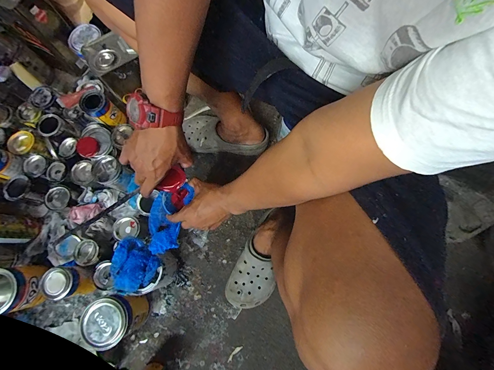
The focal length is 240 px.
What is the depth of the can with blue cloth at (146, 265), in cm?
60.7
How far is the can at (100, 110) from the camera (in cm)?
72.4
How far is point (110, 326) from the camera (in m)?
0.54
